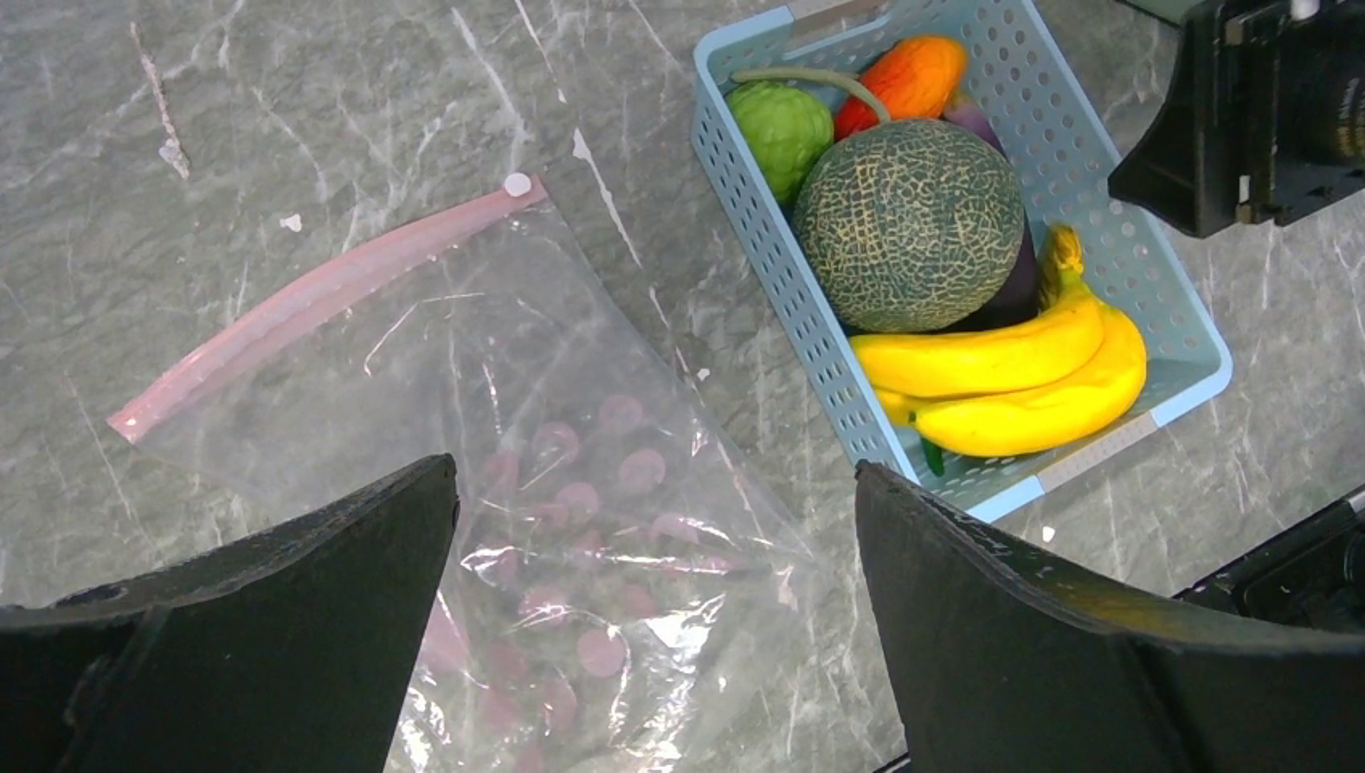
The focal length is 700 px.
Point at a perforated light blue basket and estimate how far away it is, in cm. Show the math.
Position in the image: (1021, 81)
Opposite edges: (779, 318), (1108, 135)
Span in the image = sqrt((1108 - 779)**2 + (318 - 135)**2) = 376 px
Physical span ~ 21.8 cm
Depth = focal length * physical span / span in the image = 700 * 21.8 / 376 = 40.6 cm
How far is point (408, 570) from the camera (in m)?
0.125
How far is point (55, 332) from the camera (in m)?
0.379
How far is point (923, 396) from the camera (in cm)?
37.9
